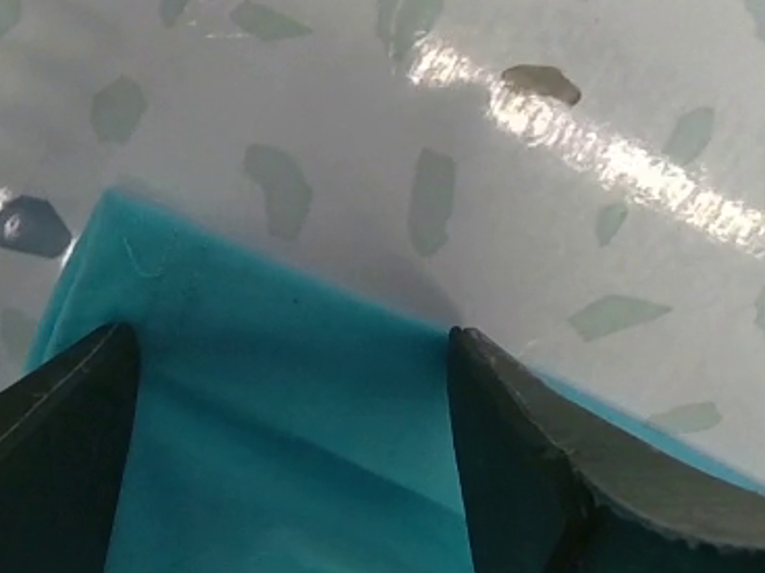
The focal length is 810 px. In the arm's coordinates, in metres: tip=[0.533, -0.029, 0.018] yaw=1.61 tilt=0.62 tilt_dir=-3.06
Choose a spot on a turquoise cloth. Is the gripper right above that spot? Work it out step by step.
Turquoise cloth: pixel (289, 561)
Spot straight below the gripper: (289, 340)
Gap right in the image ≈ 0.000 m
Gap up in the image ≈ -0.045 m
Image right, in the arm's axes = (cos(yaw), sin(yaw)) = (cos(1.61), sin(1.61)) = (-0.039, 0.999)
Image up, in the arm's axes = (-sin(yaw), cos(yaw)) = (-0.999, -0.039)
Move = gap right * image right + gap up * image up = 0.000 * (-0.039, 0.999) + (-0.045) * (-0.999, -0.039) = (0.045, 0.002) m
New position = tip + move = (0.533, -0.029) + (0.045, 0.002) = (0.578, -0.027) m
Distance to move = sqrt(0.045^2 + 0.002^2) = 0.045 m
Lined up (within 0.02 m)? 0.045 >= 0.02, so no
